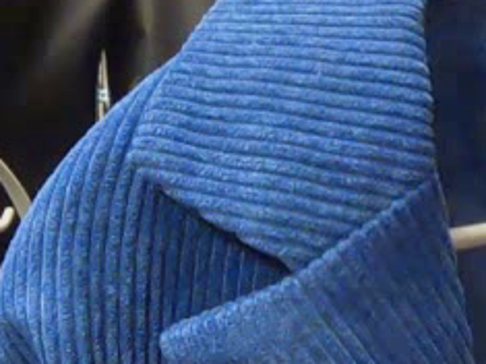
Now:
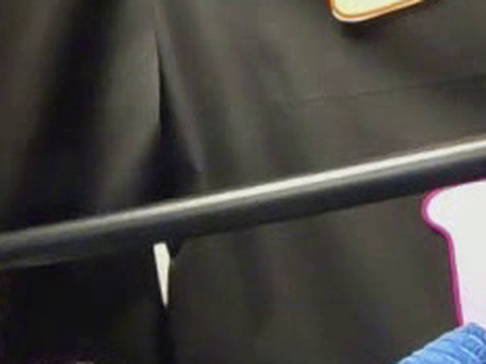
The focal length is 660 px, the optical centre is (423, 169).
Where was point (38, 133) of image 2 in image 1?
out of view
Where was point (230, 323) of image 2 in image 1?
hidden
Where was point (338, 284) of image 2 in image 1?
hidden
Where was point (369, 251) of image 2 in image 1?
hidden
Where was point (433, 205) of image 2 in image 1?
hidden
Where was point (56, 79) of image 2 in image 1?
out of view
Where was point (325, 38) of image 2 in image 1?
out of view
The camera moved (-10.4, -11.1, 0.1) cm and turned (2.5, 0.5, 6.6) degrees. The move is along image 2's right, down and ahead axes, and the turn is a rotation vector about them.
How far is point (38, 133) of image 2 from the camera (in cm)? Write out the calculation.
In image 1: out of view, so can't triangulate
Depth by eye ≈ 60.1 cm
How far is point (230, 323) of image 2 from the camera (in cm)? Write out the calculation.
In image 1: hidden, so can't triangulate
Depth by eye ≈ 84.2 cm
